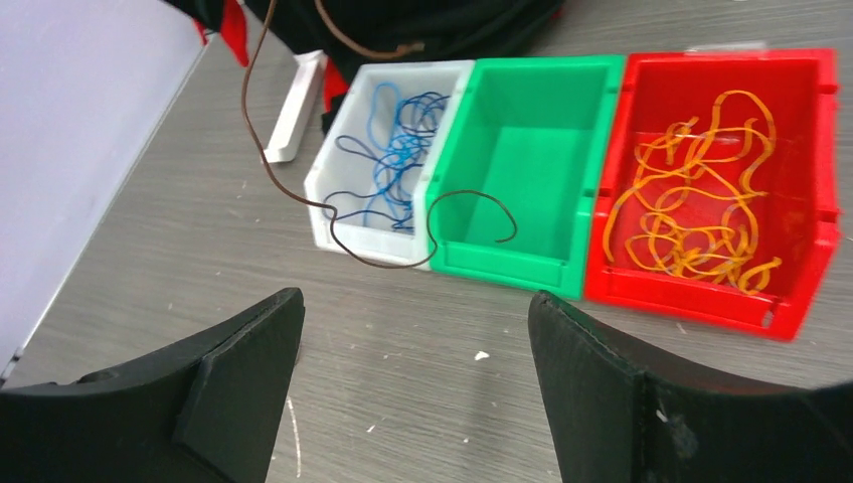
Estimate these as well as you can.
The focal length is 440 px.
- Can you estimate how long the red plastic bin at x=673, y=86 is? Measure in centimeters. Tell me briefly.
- Looks like 18 centimeters.
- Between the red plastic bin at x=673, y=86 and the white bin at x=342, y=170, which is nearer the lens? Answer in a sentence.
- That's the red plastic bin.
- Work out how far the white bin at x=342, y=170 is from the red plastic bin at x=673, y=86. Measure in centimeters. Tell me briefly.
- approx 28 centimeters
